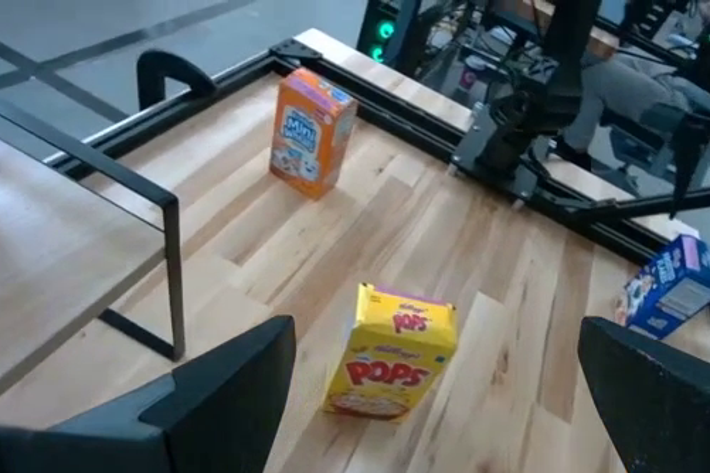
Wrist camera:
**Question:** wrist view, fingers at the orange box at pixel (315, 111), up or down? Reply in plain English.
**Answer:** Nudge it up.

**Question:** What's the along-axis gap between the gripper tips and the yellow cereal box at pixel (400, 351)? (Unit: millimetres) Reply in plain English.
**Answer:** The yellow cereal box at pixel (400, 351): 179 millimetres.

**Question:** How much up or down, in gripper terms, separates the jaws' aim from the yellow cereal box at pixel (400, 351)? (Unit: millimetres) Reply in plain English.
**Answer:** 113 millimetres down in the tool frame.

**Question:** Looking down the gripper's axis, how far ahead of the tips is the orange box at pixel (315, 111)? (Unit: millimetres) Reply in plain English.
**Answer:** 390 millimetres ahead.

**Question:** How much left-right adjustment before the fingers are lined up with the yellow cereal box at pixel (400, 351)? (Unit: millimetres) Reply in plain English.
**Answer:** Estimate: 11 millimetres left.

**Question:** Which direction, left or right, aligns the end effector with the orange box at pixel (315, 111)? Reply in plain English.
**Answer:** Left, no doubt.

